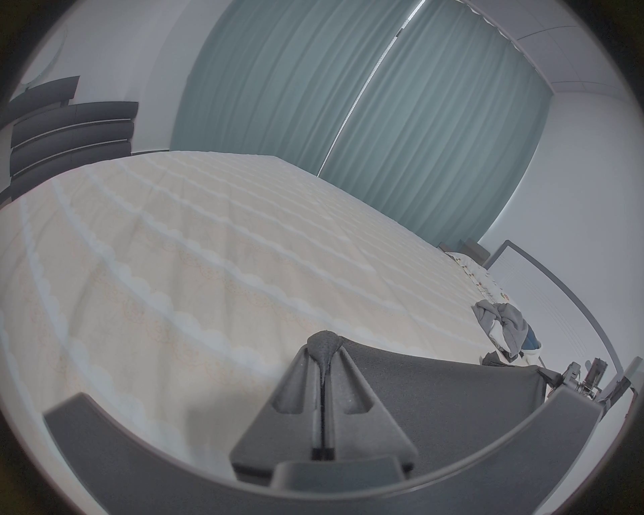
Operator: Straight-line distance, the spot at pixel (x=312, y=116) to the spot at pixel (x=428, y=203)? Use inches. No need to be exact. Answer in JSON.
Robot: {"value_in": 47}
Operator: Give me the depth of the spot at pixel (x=428, y=203). Use inches. No need to be exact. Answer in JSON.
Robot: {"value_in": 52}
Operator: nearer the camera? the spot at pixel (x=310, y=117) or the spot at pixel (x=192, y=290)
Answer in JSON.
Robot: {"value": "spot at pixel (x=192, y=290)"}
Operator: What's the z-distance of the spot at pixel (x=312, y=116) from the camera? Use inches. No need to be exact. Answer in JSON.
Robot: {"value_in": 43}
Operator: quick q: the spot at pixel (x=462, y=342) farther from cam than the spot at pixel (x=232, y=165)? Answer in JSON.
Robot: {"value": false}
Operator: What's the distance from my viewpoint to the spot at pixel (x=359, y=133)? Use inches. No need to be exact. Answer in JSON.
Robot: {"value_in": 44}
Operator: how far is it the spot at pixel (x=192, y=290) to the spot at pixel (x=359, y=133)
Use inches. No need to be exact. Answer in JSON.
Robot: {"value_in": 57}
Operator: Could you tell me how far apart the spot at pixel (x=462, y=342) and the spot at pixel (x=232, y=165) really are? Use inches. No need to be exact. Answer in JSON.
Robot: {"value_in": 31}
